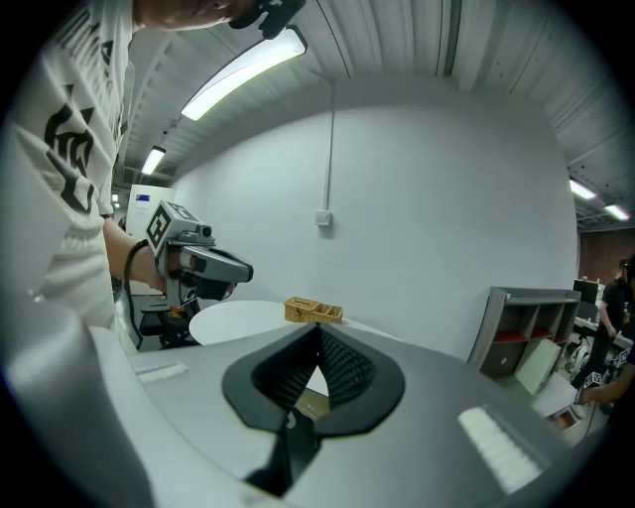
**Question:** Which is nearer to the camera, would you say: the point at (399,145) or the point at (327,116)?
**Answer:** the point at (399,145)

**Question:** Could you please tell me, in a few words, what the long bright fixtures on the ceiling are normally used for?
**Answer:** Lighting the room

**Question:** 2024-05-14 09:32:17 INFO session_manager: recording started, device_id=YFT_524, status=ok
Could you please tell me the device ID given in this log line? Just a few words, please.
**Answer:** YFT_524

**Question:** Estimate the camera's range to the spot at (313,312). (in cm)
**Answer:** about 73.5 centimetres

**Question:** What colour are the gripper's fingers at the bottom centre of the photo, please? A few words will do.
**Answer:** Black

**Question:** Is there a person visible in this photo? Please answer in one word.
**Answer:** Yes

